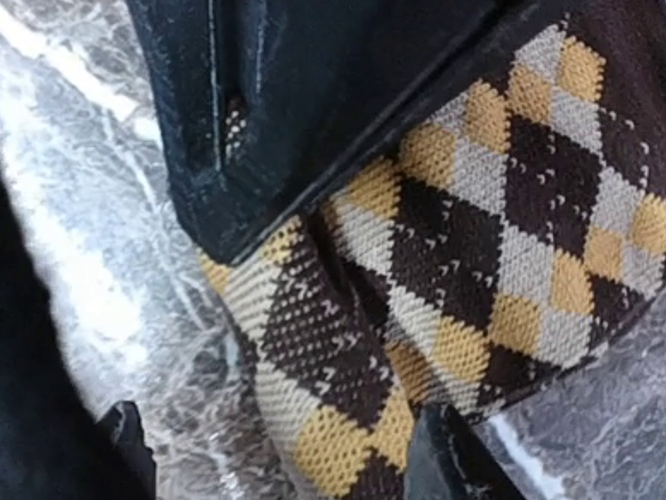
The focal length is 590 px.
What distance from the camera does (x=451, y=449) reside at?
6.7 centimetres

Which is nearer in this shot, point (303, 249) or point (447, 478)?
point (447, 478)

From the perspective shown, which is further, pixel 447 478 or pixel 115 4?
pixel 115 4

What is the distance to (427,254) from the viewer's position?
118 mm

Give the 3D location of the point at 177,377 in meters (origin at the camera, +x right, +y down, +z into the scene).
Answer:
(-0.035, 0.030, 0.129)

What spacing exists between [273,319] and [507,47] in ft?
0.193

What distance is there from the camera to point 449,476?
6.3cm

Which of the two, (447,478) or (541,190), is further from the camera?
(541,190)

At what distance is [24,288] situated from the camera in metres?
0.123

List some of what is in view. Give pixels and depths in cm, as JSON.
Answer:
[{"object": "checkered sock", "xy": [514, 213], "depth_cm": 11.6}, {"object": "marble counter", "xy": [69, 196], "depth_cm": 12.3}]

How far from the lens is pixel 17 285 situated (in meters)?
0.123

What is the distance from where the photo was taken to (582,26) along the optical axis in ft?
0.386

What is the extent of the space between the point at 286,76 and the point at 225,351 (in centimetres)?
8.2

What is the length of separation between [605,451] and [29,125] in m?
0.170

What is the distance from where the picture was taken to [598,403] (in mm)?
144

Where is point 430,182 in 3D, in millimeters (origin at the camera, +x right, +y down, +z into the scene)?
(19, -13, 115)

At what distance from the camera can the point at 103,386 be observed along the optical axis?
0.128 metres

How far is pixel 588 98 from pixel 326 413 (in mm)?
86
